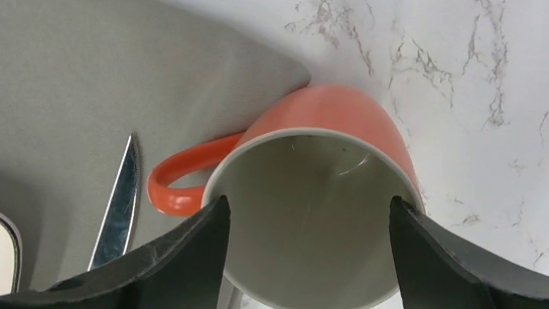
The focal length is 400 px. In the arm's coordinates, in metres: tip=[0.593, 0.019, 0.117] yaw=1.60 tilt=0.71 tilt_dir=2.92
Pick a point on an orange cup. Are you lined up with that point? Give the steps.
Orange cup: at (309, 178)
Where the gripper would land, going straight down: (282, 169)
Offset right in the image ≈ 0.018 m
Offset up in the image ≈ -0.009 m
Image right, in the arm's axes = (cos(yaw), sin(yaw)) = (cos(1.60), sin(1.60)) = (-0.029, 1.000)
Image up, in the arm's axes = (-sin(yaw), cos(yaw)) = (-1.000, -0.029)
Move = offset right * image right + offset up * image up = 0.018 * (-0.029, 1.000) + (-0.009) * (-1.000, -0.029) = (0.008, 0.018) m
New position = tip + move = (0.593, 0.019) + (0.008, 0.018) = (0.601, 0.037) m
Distance to move = sqrt(0.008^2 + 0.018^2) = 0.01970 m
Lined up (within 0.02 m)? 0.01970 < 0.02, so yes
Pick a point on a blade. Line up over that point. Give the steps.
Blade: at (112, 241)
Where the gripper would land, going straight down: (282, 169)
Offset right in the image ≈ -0.096 m
Offset up in the image ≈ -0.042 m
Image right, in the arm's axes = (cos(yaw), sin(yaw)) = (cos(1.60), sin(1.60)) = (-0.029, 1.000)
Image up, in the arm's axes = (-sin(yaw), cos(yaw)) = (-1.000, -0.029)
Move = offset right * image right + offset up * image up = -0.096 * (-0.029, 1.000) + (-0.042) * (-1.000, -0.029) = (0.045, -0.095) m
New position = tip + move = (0.593, 0.019) + (0.045, -0.095) = (0.638, -0.076) m
Distance to move = sqrt(0.045^2 + (-0.095)^2) = 0.105 m
Lined up before moving (within 0.02 m)? 0.105 >= 0.02, so no
